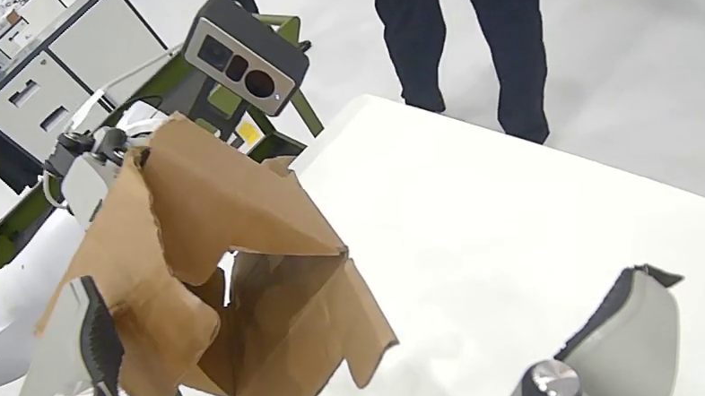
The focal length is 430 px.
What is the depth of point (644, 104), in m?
1.199
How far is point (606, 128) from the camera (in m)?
1.225
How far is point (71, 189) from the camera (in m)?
0.193
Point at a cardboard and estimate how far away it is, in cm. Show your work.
Position in the image: (188, 200)
Opposite edges: (113, 185), (318, 391)
Apparent size = sqrt((318 - 113)**2 + (391 - 185)**2) = 291 px
Actual size ~ 9.5 cm
Depth = focal length * actual size / apparent size = 430 * 9.5 / 291 = 14.0 cm
